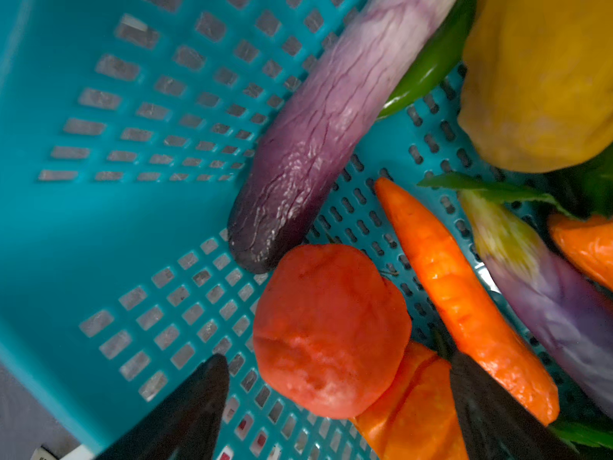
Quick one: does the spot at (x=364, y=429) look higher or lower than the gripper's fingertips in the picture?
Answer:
Lower.
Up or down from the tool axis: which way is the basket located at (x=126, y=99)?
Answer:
Up.
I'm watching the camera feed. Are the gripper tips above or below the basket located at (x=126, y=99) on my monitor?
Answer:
Below.
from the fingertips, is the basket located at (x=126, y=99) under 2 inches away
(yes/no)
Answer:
No.
